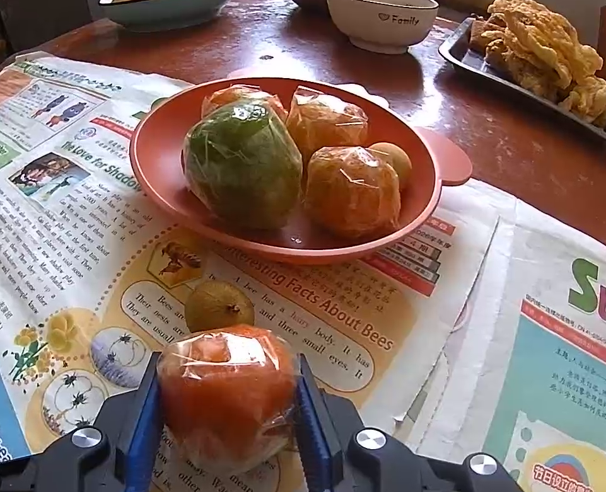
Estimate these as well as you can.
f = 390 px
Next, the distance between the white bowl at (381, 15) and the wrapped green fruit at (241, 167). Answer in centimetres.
26.1
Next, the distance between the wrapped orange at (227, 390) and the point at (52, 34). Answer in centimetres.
109.7
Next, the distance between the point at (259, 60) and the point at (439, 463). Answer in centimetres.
33.4
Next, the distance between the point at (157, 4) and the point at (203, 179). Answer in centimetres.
35.5
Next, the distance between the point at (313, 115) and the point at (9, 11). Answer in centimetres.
119.4
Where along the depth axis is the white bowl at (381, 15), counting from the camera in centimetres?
29.7
